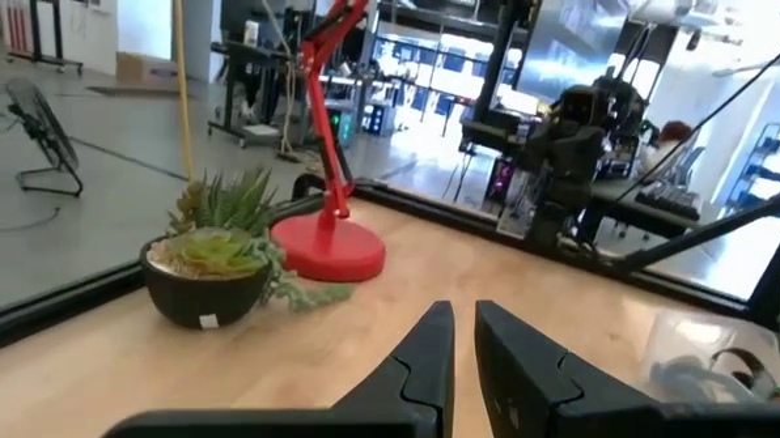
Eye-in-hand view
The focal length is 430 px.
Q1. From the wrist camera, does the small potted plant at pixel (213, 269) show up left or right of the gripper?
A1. Left

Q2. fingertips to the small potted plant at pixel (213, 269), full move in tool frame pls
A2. Left by 174 millimetres, down by 80 millimetres, forward by 206 millimetres

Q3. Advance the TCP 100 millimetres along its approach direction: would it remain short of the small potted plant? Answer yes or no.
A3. Yes

